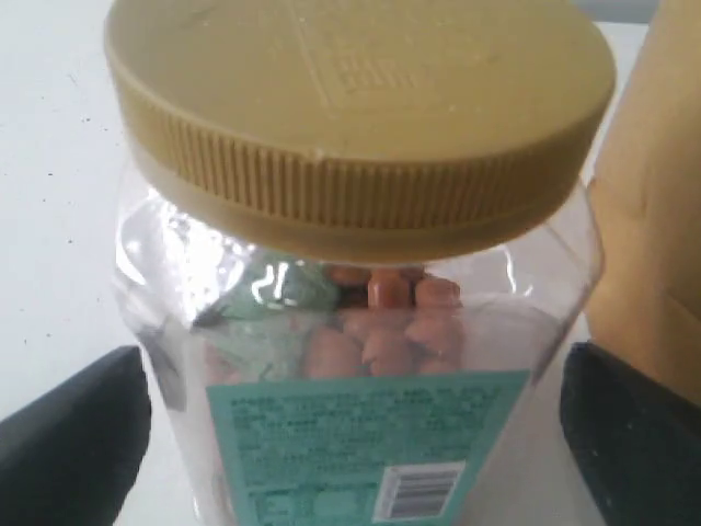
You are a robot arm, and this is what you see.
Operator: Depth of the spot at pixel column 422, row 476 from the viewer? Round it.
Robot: 14 centimeters
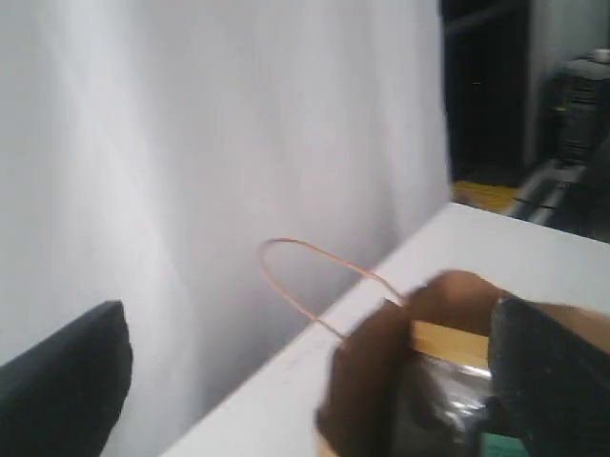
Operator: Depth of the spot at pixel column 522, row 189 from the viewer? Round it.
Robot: 207 centimeters
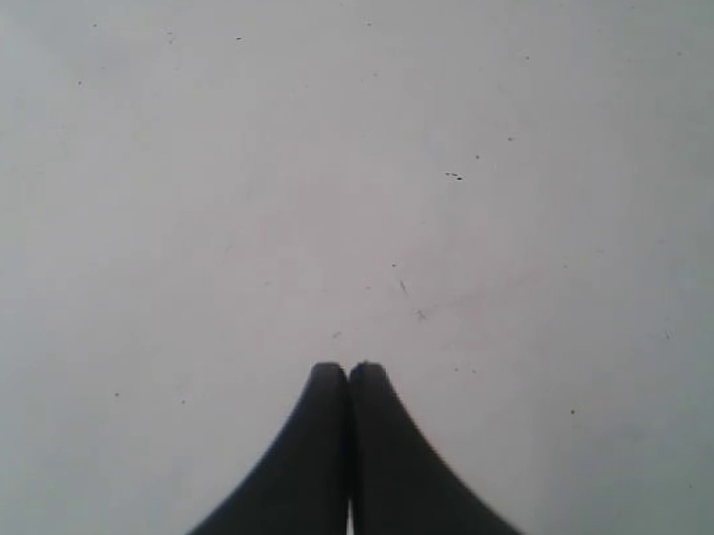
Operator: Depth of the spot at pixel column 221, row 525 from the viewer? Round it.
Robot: 7 centimeters
